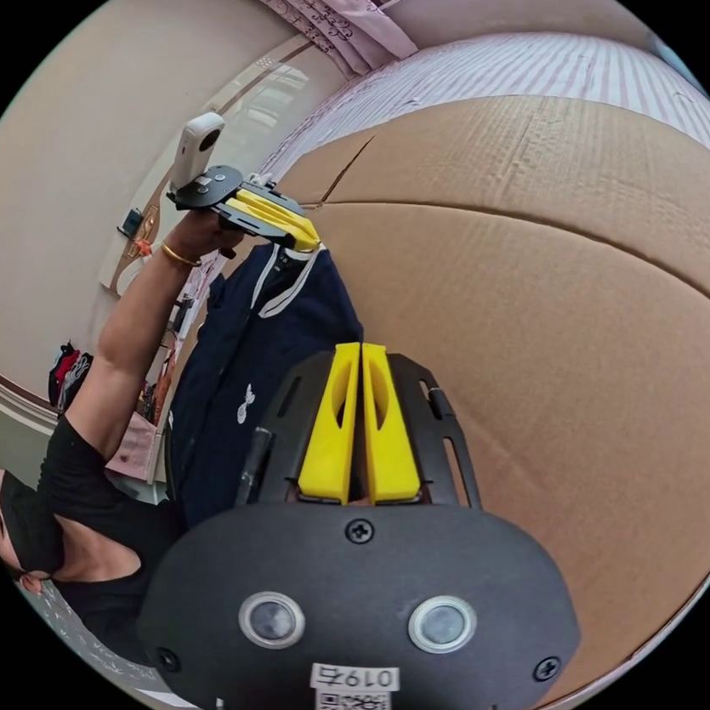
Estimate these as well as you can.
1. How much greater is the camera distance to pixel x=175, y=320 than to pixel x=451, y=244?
about 136.9 cm
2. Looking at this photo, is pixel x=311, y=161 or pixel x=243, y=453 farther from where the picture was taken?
pixel x=311, y=161
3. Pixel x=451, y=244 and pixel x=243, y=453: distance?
about 55.0 cm
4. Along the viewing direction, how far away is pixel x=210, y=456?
about 57.9 cm
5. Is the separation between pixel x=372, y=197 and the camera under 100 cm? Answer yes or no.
yes
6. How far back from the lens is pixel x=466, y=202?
about 30.1 cm
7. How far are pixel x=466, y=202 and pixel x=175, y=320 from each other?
about 215.6 cm
